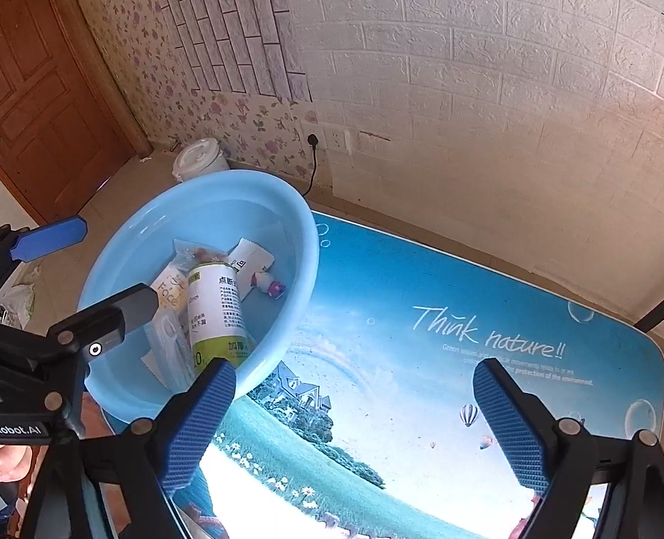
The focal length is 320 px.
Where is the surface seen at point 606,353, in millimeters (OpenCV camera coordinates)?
(275, 85, 219)

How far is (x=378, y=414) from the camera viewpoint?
244 millimetres

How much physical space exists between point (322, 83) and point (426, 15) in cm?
36.1

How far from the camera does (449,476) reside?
200 mm

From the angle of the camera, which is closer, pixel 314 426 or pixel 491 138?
pixel 314 426

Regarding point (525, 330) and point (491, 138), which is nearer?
point (525, 330)

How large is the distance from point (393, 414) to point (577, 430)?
0.20 metres

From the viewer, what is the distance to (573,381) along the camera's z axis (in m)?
0.22

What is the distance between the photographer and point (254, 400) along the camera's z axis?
26.8cm

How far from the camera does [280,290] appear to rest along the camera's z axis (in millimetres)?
320

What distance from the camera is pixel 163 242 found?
33.3cm

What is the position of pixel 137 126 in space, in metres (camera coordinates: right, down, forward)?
(-1.366, -0.982, 1.717)

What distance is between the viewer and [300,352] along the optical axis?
0.29 metres

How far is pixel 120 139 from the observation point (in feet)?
5.92

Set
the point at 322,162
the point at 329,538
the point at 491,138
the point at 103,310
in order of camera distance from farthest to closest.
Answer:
the point at 322,162 → the point at 491,138 → the point at 329,538 → the point at 103,310

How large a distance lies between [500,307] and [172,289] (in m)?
0.33

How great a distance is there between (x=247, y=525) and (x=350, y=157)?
0.92 m
